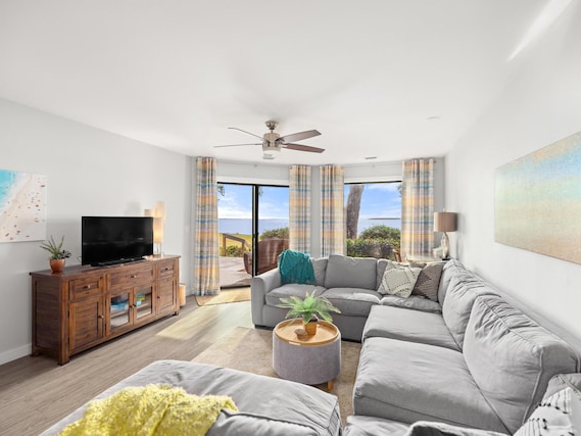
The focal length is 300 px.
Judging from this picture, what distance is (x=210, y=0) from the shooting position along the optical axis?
1.61 meters

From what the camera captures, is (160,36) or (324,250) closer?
(160,36)

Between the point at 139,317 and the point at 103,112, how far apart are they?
254 cm

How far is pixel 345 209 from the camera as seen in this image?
647cm

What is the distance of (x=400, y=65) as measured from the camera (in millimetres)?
2319

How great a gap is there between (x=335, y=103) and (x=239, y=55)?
1.21 metres

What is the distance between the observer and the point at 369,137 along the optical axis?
14.1 feet

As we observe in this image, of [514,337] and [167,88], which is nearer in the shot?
[514,337]

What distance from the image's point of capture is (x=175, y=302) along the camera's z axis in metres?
4.44

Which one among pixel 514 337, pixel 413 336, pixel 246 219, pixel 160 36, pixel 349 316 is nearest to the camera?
pixel 514 337

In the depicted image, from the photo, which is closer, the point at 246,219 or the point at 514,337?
the point at 514,337

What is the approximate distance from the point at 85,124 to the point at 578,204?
468 centimetres

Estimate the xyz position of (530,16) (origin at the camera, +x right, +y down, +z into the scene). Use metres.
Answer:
(1.39, -1.16, 1.78)

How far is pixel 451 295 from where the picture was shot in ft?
9.25

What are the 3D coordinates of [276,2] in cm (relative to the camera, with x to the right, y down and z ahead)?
(-8, -118, 164)

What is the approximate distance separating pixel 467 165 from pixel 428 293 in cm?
175

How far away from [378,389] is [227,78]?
98.3 inches

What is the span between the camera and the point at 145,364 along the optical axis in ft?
9.67

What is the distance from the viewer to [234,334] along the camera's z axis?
3.70 metres

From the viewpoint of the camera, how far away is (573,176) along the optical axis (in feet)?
5.27

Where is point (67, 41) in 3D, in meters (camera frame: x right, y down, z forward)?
(-1.50, -1.19, 1.95)

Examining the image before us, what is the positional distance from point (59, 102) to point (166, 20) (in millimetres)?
2006

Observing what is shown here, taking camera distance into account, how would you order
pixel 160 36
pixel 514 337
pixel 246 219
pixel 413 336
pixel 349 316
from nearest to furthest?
pixel 514 337
pixel 160 36
pixel 413 336
pixel 349 316
pixel 246 219
